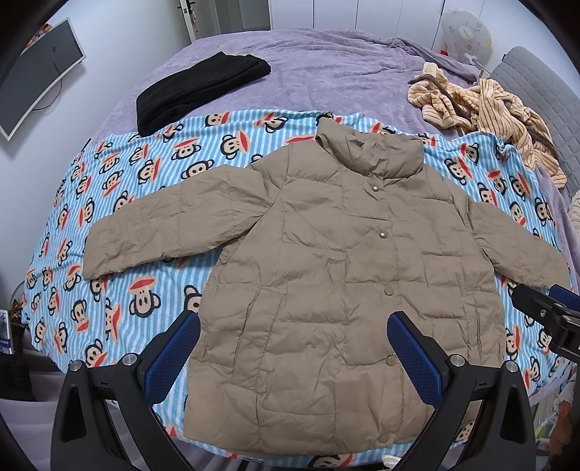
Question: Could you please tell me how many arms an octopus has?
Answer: An octopus has eight arms.

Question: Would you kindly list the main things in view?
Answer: Jacket, patterned blanket, black folded cloth, striped cloth, bed, gripper jaws

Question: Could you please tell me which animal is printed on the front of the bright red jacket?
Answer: The jacket is actually tan, and it has no animal printed on its front.

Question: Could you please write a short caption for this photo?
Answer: Jacket laid out on a bed

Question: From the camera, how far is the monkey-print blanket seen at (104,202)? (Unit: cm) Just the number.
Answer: 41.3

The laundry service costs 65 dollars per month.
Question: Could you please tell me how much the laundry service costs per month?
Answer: The laundry service costs 65 dollars per month.

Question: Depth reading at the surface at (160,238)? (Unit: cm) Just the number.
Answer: 34.8

